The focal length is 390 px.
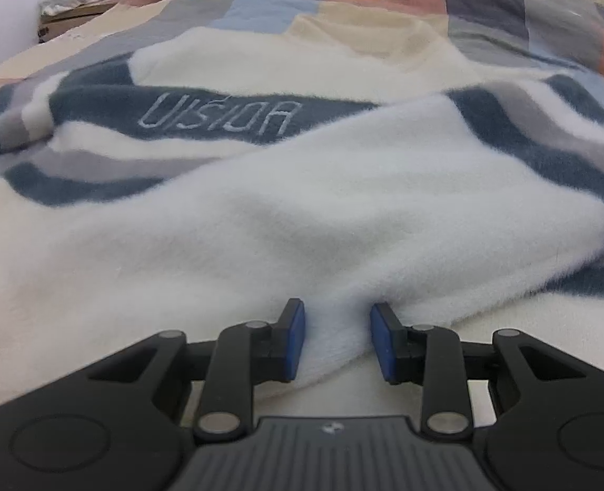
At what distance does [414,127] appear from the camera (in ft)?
0.71

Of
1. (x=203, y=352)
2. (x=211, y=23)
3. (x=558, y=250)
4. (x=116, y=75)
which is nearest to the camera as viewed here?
(x=203, y=352)

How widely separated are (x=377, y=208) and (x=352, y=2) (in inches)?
27.26

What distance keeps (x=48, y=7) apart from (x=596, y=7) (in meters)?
1.58

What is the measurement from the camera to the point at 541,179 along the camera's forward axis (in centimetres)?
18.9

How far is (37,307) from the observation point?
0.460 ft

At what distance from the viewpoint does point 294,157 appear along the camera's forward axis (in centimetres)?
20.1

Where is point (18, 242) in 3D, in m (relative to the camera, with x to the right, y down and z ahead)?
(-0.159, 0.002, 0.177)

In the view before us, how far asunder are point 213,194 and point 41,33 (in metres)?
1.28

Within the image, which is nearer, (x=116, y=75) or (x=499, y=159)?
(x=499, y=159)

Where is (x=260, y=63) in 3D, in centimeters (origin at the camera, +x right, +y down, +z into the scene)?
(-4.3, -17.8, 35.5)

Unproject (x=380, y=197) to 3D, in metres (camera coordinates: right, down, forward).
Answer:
(0.035, -0.022, 0.171)

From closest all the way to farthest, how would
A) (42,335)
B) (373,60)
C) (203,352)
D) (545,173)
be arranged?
(203,352), (42,335), (545,173), (373,60)

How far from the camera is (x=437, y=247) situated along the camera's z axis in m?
0.15

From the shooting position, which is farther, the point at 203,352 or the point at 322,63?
the point at 322,63

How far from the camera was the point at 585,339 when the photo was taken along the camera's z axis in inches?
5.25

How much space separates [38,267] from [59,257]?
0.50 inches

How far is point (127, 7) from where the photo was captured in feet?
2.36

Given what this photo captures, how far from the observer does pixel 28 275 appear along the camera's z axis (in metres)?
0.15

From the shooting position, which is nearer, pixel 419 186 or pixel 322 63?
pixel 419 186

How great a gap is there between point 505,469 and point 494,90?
0.26 meters

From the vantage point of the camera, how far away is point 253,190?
0.554ft

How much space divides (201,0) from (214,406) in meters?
0.81
